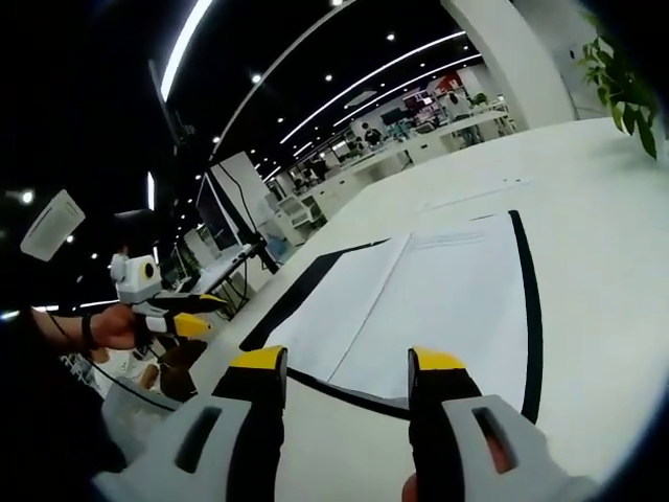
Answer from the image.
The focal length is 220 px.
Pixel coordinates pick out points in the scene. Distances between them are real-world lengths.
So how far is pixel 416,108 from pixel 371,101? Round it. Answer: 1.6 meters
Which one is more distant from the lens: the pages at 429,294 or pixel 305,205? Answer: pixel 305,205
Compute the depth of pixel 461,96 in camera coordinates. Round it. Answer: 2.9 meters
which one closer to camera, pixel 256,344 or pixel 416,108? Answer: pixel 256,344
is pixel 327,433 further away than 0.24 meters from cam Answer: no
